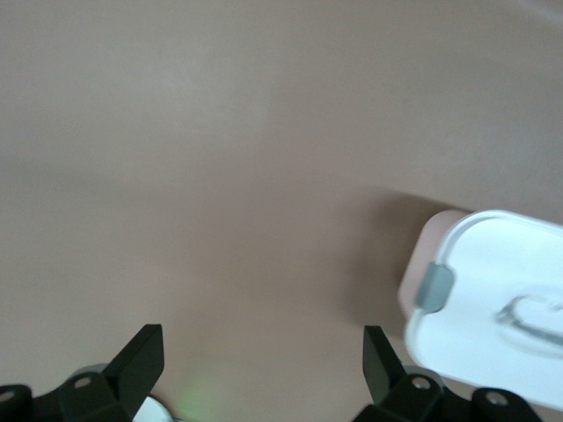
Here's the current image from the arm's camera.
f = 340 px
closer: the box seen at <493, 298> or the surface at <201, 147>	The box seen at <493, 298>.
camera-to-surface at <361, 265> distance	0.603 metres.
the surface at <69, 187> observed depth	0.594 metres.
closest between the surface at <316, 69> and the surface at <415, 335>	The surface at <415, 335>.
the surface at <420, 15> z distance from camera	0.517 metres.
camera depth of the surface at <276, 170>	0.574 metres.
